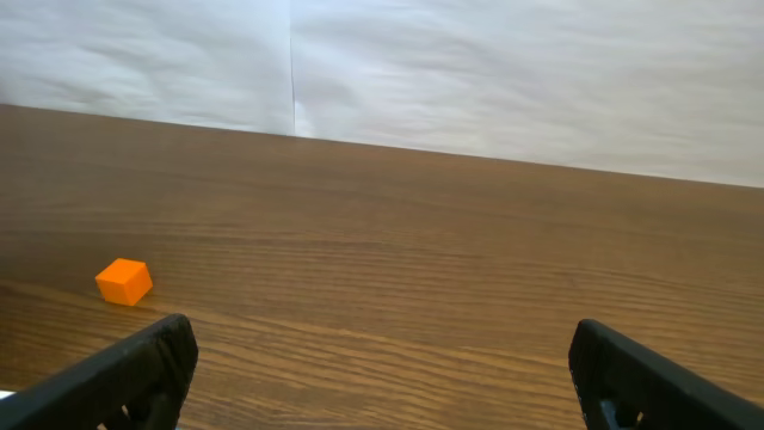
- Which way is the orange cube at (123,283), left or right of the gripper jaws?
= left
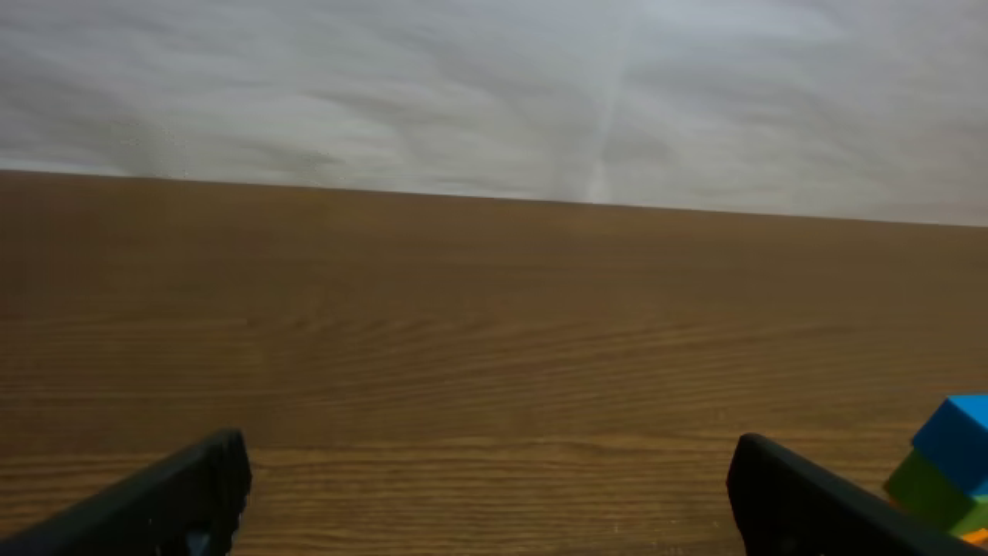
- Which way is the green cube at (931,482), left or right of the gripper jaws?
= right
